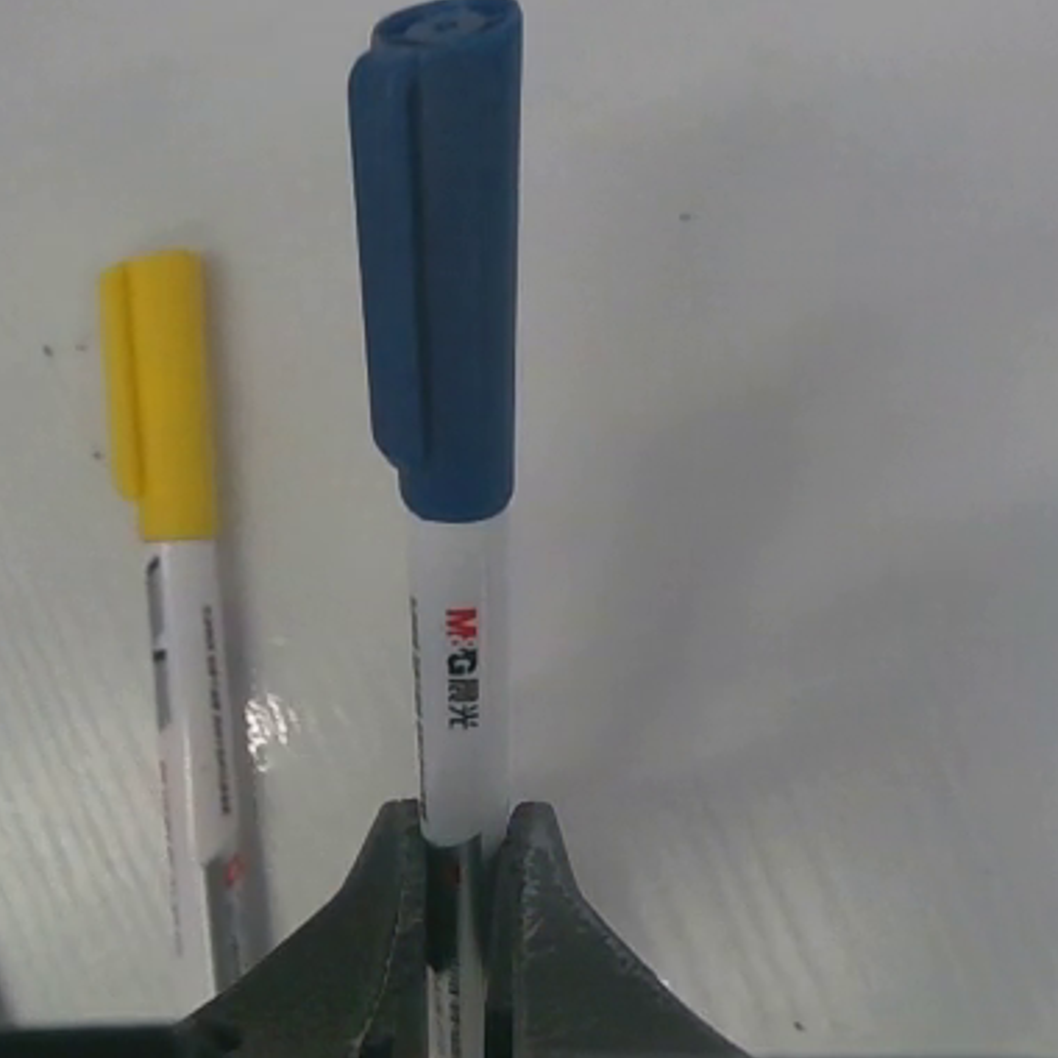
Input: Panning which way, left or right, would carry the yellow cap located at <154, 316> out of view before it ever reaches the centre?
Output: Right.
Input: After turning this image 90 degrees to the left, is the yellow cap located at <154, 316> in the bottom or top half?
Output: Bottom.
